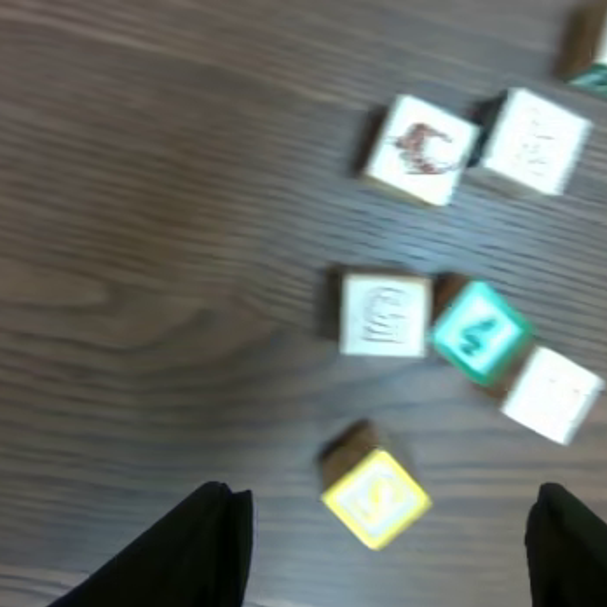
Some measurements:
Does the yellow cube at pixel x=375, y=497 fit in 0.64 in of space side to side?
no
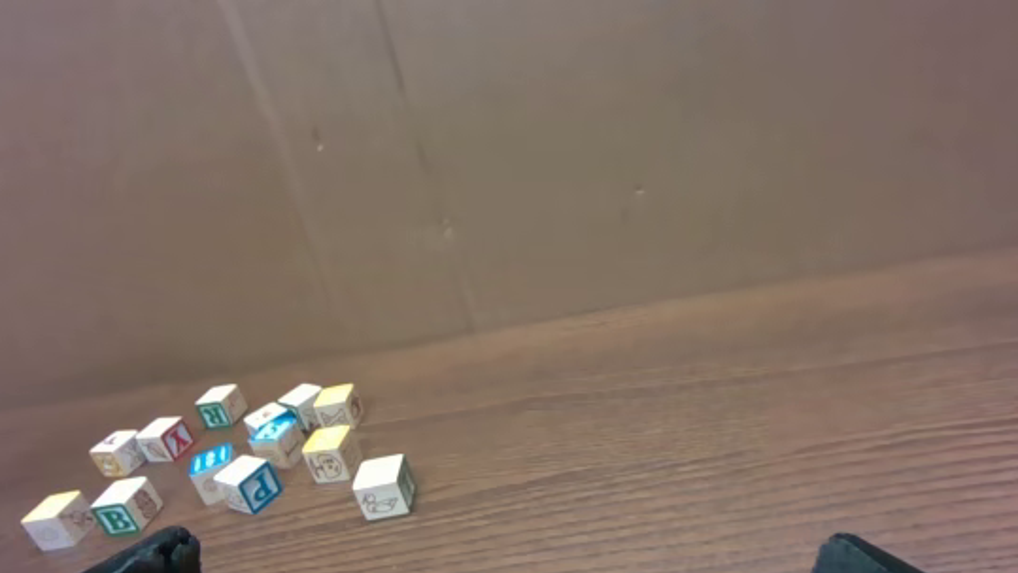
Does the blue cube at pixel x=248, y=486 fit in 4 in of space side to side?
yes
